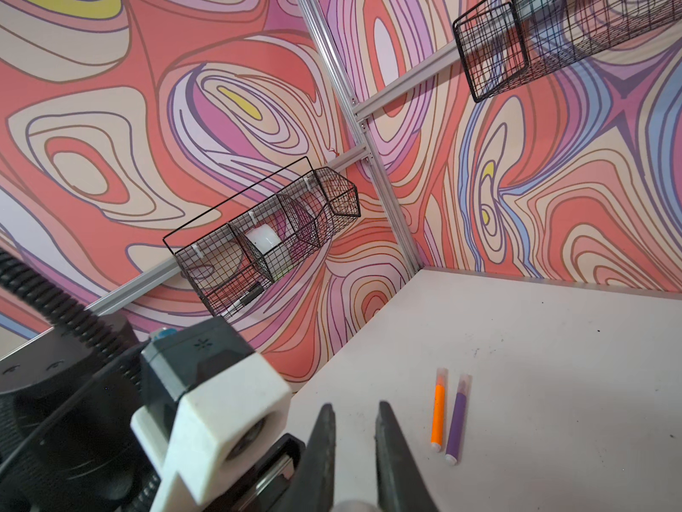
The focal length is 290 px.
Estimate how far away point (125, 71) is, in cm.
53.5
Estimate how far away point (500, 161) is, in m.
0.575
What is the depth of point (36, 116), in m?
0.475
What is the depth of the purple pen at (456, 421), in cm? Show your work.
Real size ≈ 13.5 cm
Opposite edges: (450, 463), (465, 374)
Size in pixels = sqrt((465 - 450)^2 + (463 - 374)^2) = 90 px
Distance from the camera = focal length * real size / size in pixels = 290 * 13.5 / 90 = 43.5 cm
